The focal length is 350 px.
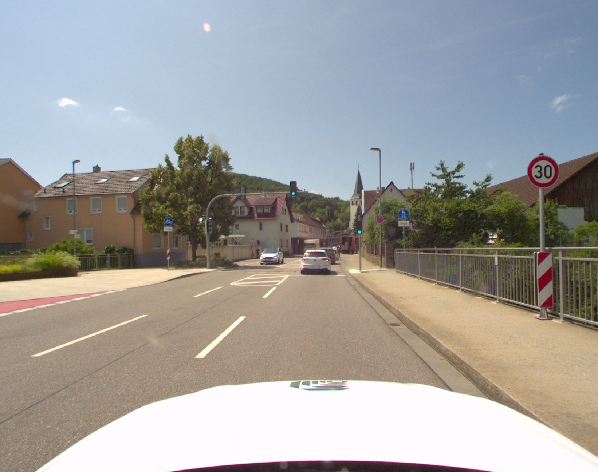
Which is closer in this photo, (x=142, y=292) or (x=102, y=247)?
(x=142, y=292)

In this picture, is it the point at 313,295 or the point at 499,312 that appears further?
the point at 313,295

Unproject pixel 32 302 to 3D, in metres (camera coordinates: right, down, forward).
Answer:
(-7.67, 1.90, 10.52)

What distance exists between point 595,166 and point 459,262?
1194 inches

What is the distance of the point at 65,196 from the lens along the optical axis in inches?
1324

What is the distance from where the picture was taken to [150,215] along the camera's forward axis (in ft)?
90.3

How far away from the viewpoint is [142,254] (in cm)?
3222

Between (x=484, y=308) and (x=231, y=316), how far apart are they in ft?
18.4

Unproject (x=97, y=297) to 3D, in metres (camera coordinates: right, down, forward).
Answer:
(-6.23, 1.92, 11.24)

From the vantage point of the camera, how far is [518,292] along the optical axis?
724 cm

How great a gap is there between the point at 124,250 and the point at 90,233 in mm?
5098

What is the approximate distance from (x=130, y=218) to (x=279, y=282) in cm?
2235

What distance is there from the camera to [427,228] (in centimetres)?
2266

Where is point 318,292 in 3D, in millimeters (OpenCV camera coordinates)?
(695, 1943, 12188)

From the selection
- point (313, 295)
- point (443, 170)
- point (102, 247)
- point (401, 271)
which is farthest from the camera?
point (102, 247)

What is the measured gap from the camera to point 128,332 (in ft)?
21.6

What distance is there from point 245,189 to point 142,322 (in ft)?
60.8

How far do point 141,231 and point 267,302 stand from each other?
26.0 m

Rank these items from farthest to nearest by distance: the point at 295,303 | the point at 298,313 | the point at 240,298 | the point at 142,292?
the point at 142,292
the point at 240,298
the point at 295,303
the point at 298,313

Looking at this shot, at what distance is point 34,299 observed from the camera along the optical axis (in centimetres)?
1097

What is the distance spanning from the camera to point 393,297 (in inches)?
381

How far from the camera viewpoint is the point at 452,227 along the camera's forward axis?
867 inches

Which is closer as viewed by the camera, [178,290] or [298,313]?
[298,313]
